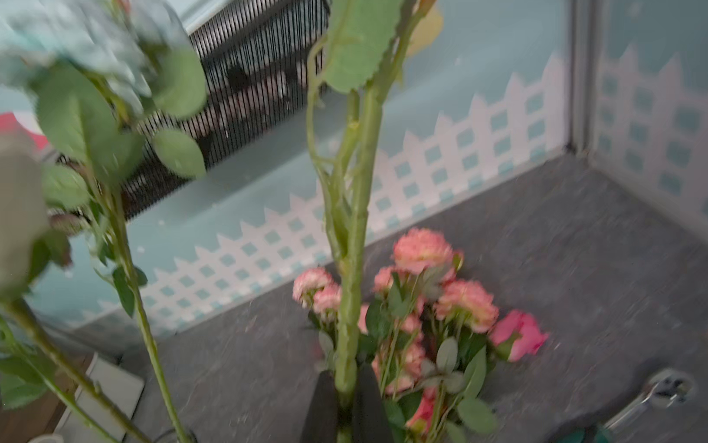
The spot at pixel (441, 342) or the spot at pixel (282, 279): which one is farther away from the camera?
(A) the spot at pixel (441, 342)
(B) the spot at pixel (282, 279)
B
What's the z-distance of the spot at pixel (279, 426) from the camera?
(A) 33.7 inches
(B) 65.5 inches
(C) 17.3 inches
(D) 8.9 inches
C
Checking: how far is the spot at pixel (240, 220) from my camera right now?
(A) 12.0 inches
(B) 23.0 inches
B
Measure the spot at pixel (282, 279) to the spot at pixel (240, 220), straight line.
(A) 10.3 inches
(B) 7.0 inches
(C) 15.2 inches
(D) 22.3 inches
B
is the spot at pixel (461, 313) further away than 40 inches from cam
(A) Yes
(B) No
B
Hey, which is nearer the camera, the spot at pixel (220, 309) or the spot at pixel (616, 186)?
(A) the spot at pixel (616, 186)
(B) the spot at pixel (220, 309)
A
